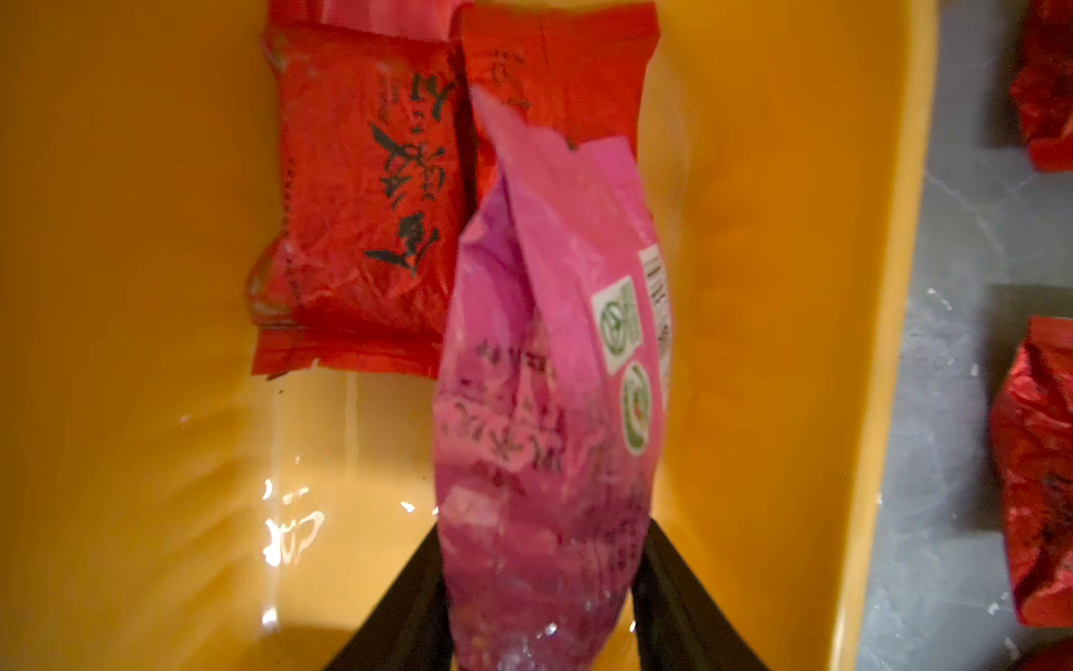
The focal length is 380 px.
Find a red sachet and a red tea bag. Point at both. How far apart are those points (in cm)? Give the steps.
Red sachet: at (560, 64), depth: about 9.8 cm
Red tea bag: at (348, 292), depth: about 9.1 cm
Gap across the image: about 7.7 cm
Depth gap = 9.8 - 9.1 = 0.7 cm
Total distance = sqrt(gap across the image^2 + depth gap^2) = sqrt(7.7^2 + 0.7^2) = 7.7 cm
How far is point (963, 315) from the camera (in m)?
0.145
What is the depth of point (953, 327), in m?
0.145
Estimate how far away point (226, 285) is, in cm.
10.5
